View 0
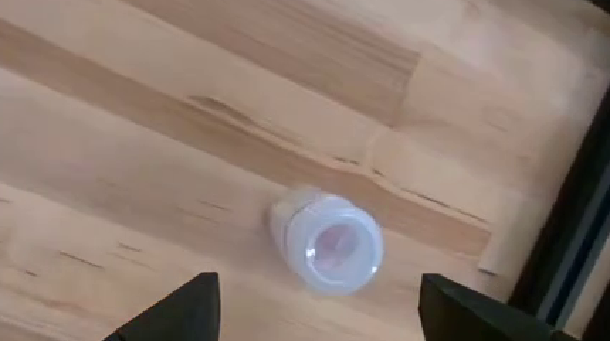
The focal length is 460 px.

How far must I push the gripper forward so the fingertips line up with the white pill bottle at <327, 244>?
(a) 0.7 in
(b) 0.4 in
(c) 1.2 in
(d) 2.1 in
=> d
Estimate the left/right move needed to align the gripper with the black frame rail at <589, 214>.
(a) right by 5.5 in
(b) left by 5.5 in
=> a
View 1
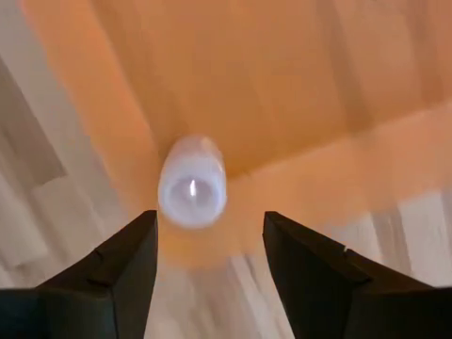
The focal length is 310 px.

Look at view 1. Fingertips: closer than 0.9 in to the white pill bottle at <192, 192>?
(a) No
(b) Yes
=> a
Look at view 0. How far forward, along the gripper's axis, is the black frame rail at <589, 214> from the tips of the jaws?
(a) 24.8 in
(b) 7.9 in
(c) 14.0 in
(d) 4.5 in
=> d
